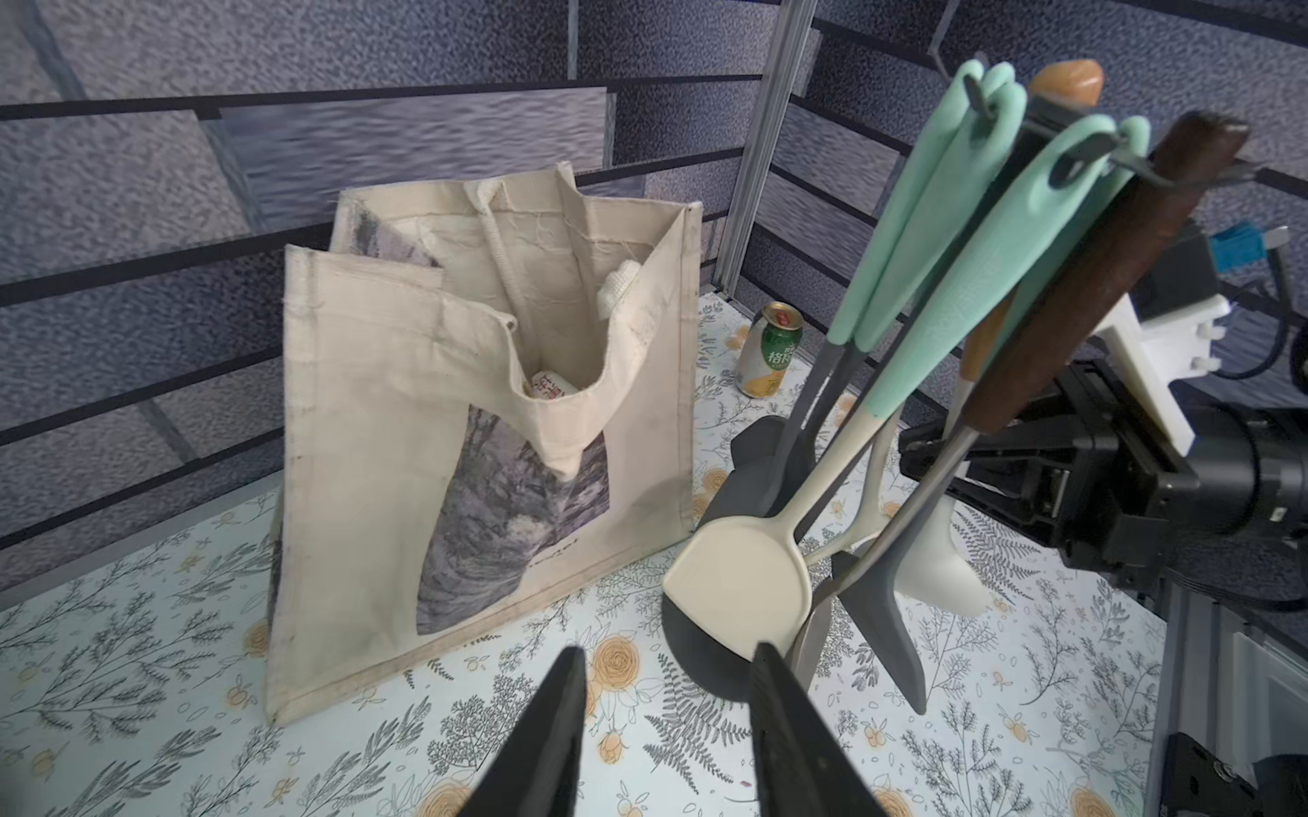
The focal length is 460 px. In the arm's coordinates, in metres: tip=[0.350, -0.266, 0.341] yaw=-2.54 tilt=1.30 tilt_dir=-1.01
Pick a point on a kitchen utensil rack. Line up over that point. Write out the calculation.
Kitchen utensil rack: pixel (699, 672)
Going straight down, the gripper lands: below the image
Gap right in the image: about 0.079 m
Gap up in the image: about 0.110 m
Image right, in the arm's axes = (cos(yaw), sin(yaw)) = (cos(-2.54), sin(-2.54)) = (-0.824, -0.566)
Image up, in the arm's axes = (-sin(yaw), cos(yaw)) = (0.566, -0.824)
Move = gap right * image right + gap up * image up = 0.079 * (-0.824, -0.566) + 0.110 * (0.566, -0.824) = (-0.003, -0.135) m
Goal = tip + move = (0.350, -0.266) + (-0.003, -0.135) = (0.347, -0.401) m
Distance to move = sqrt((-0.003)^2 + (-0.135)^2) = 0.135 m
Lined up before the move (within 0.02 m)? 0.135 >= 0.02, so no
